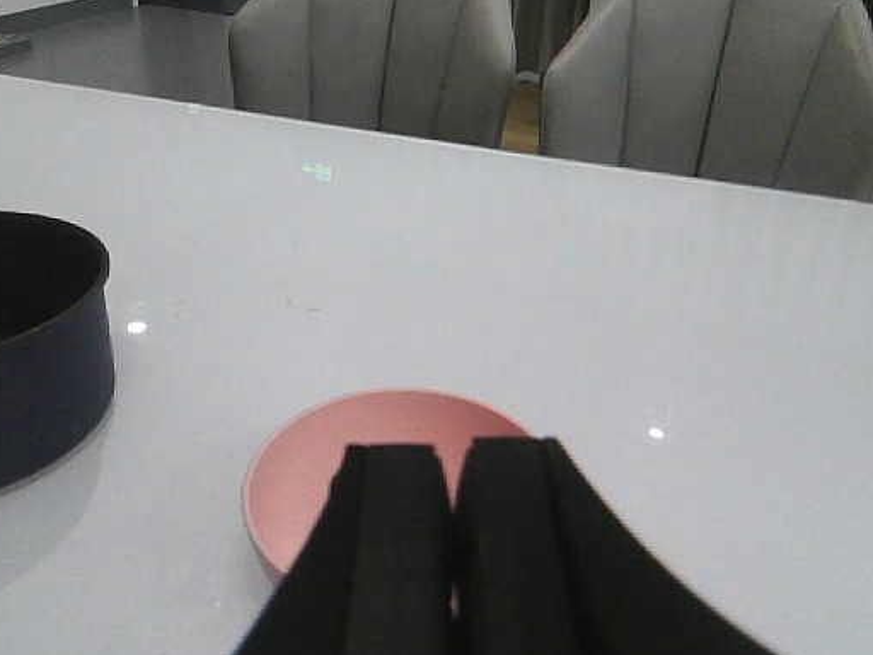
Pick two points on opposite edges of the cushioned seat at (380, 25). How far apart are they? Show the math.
Actual size: about 41.5 cm
Endpoints: (246, 6), (513, 44)
Size in the image = sqrt((513 - 246)^2 + (44 - 6)^2) = 270 px
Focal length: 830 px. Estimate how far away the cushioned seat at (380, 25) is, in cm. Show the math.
Distance = focal length * actual size / size in the image = 830 * 41.5 / 270 = 127.6 cm
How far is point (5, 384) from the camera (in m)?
0.395
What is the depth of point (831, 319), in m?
0.621
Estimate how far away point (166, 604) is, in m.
0.369
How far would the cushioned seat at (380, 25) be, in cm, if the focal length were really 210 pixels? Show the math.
Distance = focal length * actual size / size in the image = 210 * 41.5 / 270 = 32.3 cm
